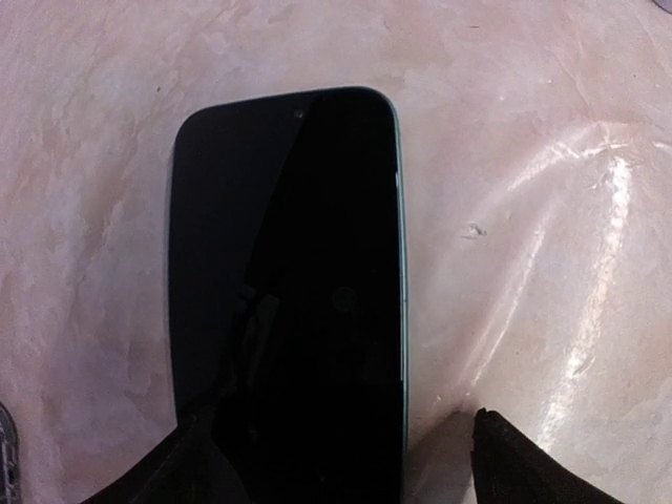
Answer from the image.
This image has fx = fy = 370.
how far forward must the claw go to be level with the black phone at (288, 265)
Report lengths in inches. Approx. 1.2 in.
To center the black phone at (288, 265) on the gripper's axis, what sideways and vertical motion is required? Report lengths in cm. Shift 1.5 cm to the left and 3.8 cm up.
